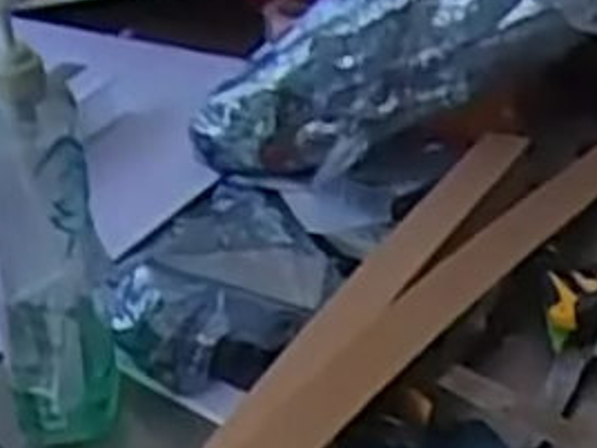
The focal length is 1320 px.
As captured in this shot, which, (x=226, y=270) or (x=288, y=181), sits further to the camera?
(x=288, y=181)

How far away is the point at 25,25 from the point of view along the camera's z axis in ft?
4.581

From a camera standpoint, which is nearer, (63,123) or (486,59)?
(63,123)

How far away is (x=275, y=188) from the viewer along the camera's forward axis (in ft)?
3.547

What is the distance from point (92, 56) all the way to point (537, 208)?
0.560 metres

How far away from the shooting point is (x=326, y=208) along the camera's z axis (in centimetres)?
103.4

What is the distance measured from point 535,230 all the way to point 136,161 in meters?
0.342

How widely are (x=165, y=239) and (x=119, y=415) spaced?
176mm

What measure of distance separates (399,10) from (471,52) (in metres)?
0.063

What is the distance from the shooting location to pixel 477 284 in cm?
90.5

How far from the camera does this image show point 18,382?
2.654ft

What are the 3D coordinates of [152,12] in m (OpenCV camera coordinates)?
(-0.153, -0.223, 1.405)

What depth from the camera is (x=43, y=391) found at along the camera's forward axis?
0.800 m

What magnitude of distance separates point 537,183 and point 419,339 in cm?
24.6

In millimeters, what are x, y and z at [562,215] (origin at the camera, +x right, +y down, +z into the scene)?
(204, -7, 1007)

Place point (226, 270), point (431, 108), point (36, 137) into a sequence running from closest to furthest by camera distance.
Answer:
point (36, 137)
point (226, 270)
point (431, 108)

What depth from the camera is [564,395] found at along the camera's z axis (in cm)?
84.9

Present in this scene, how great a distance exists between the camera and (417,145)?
3.614ft

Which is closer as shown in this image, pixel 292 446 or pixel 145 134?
pixel 292 446

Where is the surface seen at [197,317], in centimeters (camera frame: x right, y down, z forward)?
(-6.4, 6.0, 85.0)

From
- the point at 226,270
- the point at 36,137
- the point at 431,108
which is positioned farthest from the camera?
the point at 431,108

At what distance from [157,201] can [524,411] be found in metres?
0.421

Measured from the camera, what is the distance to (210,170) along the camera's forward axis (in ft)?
3.591
